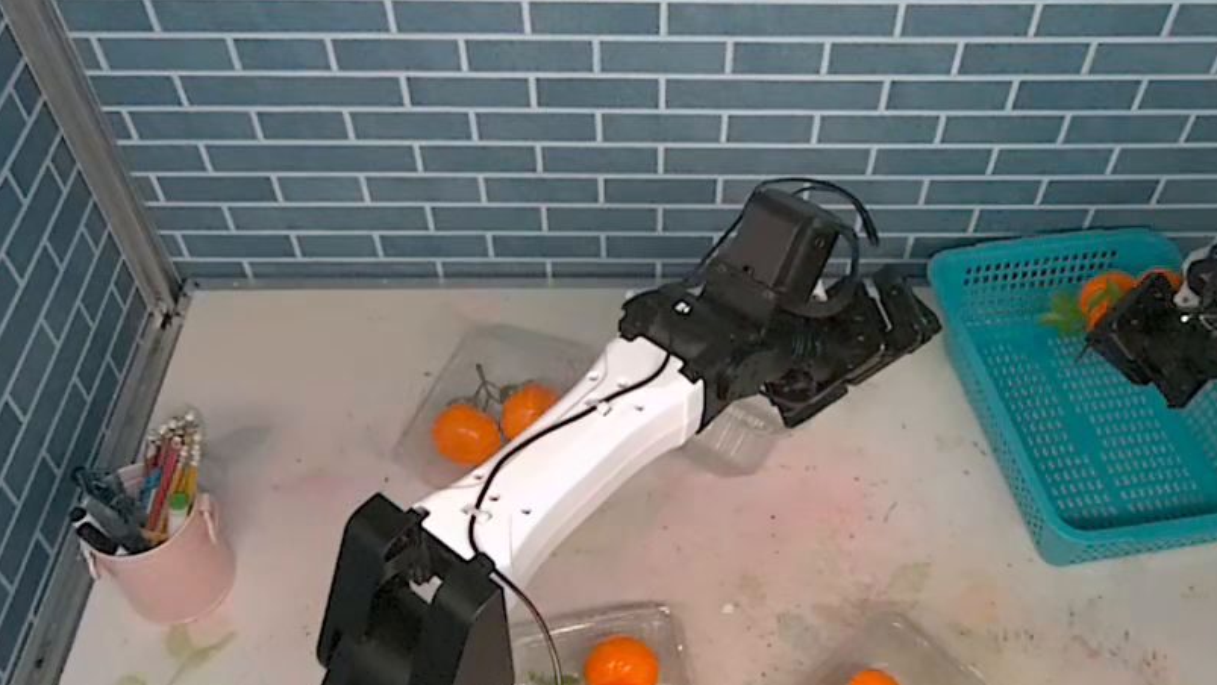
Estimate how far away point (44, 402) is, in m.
1.038
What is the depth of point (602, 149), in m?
1.128
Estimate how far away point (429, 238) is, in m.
1.226
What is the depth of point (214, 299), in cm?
124.1
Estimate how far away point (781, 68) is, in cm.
105.6
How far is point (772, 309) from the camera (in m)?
0.705
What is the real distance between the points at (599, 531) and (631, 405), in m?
0.436
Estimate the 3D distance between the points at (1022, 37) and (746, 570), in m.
0.557
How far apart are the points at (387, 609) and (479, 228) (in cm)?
68.6
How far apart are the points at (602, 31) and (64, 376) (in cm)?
61.8
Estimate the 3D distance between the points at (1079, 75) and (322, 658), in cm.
87.6
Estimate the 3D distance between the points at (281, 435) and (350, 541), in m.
0.572
